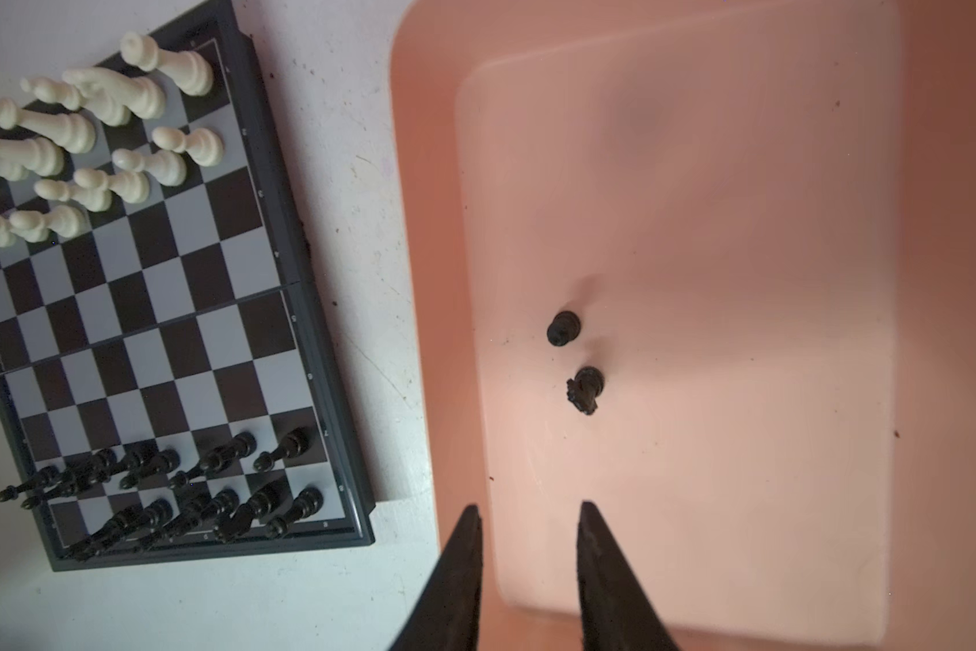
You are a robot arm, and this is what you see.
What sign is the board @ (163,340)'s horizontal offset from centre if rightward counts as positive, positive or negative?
negative
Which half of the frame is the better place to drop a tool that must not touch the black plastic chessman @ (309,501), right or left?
right
